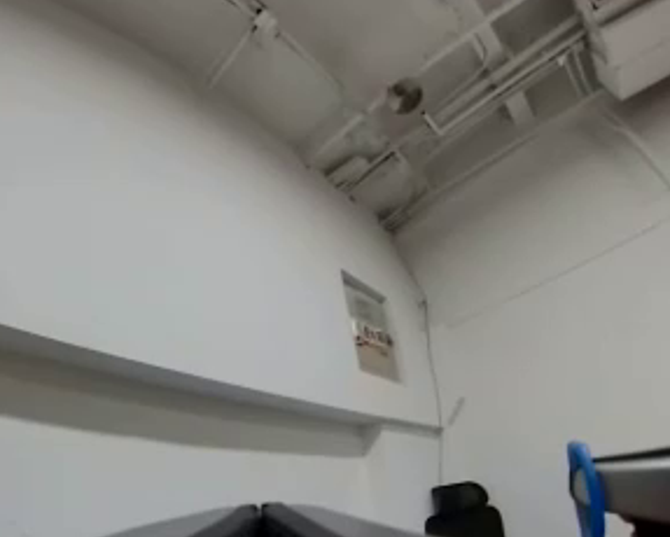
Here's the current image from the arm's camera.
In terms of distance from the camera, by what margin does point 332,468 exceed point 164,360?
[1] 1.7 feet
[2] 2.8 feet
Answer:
[1] 1.7 feet
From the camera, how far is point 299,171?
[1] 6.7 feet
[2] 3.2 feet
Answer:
[1] 6.7 feet
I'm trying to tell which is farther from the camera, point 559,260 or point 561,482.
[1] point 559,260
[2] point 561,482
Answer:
[1] point 559,260
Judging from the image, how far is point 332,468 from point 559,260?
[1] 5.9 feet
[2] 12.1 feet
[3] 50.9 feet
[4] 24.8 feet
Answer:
[1] 5.9 feet
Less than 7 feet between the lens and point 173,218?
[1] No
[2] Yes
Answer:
[2] Yes
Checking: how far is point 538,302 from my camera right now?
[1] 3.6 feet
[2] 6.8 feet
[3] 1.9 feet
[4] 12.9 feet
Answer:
[2] 6.8 feet
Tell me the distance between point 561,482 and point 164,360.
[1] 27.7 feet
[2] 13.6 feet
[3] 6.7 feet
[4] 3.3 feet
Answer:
[3] 6.7 feet
